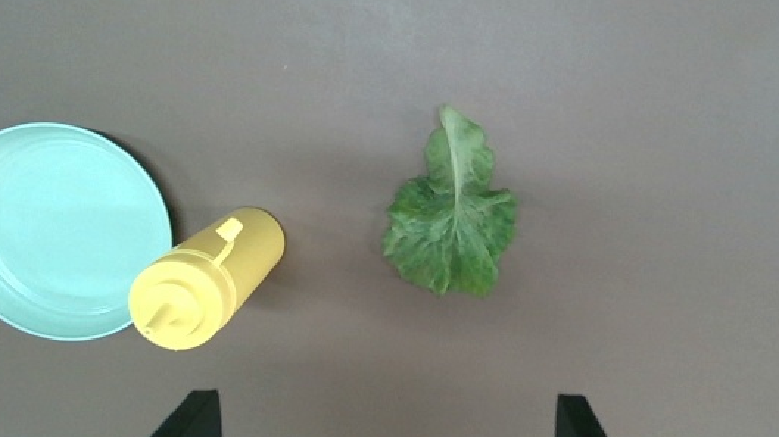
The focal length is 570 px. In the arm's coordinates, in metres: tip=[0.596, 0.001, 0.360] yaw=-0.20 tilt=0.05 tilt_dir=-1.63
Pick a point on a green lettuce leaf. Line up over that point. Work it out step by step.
Green lettuce leaf: at (446, 239)
Spot straight below the gripper: (413, 201)
Error right in the picture ≈ 0.029 m
Error up in the picture ≈ -0.033 m
Picture right, in the arm's axes = (cos(yaw), sin(yaw)) = (cos(-0.20), sin(-0.20)) = (0.980, -0.199)
Picture up, in the arm's axes = (-sin(yaw), cos(yaw)) = (0.199, 0.980)
Move = error right × picture right + error up × picture up = 0.029 × (0.980, -0.199) + (-0.033) × (0.199, 0.980) = (0.022, -0.038) m
Goal = tip + move = (0.596, 0.001) + (0.022, -0.038) = (0.618, -0.037) m
Distance to move = √(0.022² + (-0.038)²) = 0.044 m
Lined up before the move (within 0.02 m)? 0.044 ≥ 0.02, so no
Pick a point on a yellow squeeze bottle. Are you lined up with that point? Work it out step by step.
Yellow squeeze bottle: at (187, 295)
Spot straight below the gripper: (413, 201)
Error right in the picture ≈ -0.139 m
Error up in the picture ≈ -0.029 m
Picture right, in the arm's axes = (cos(yaw), sin(yaw)) = (cos(-0.20), sin(-0.20)) = (0.980, -0.199)
Picture up, in the arm's axes = (-sin(yaw), cos(yaw)) = (0.199, 0.980)
Move = error right × picture right + error up × picture up = -0.139 × (0.980, -0.199) + (-0.029) × (0.199, 0.980) = (-0.142, -0.001) m
Goal = tip + move = (0.596, 0.001) + (-0.142, -0.001) = (0.454, 0.000) m
Distance to move = √((-0.142)² + (-0.001)²) = 0.142 m
Lined up (within 0.02 m)? 0.142 ≥ 0.02, so no
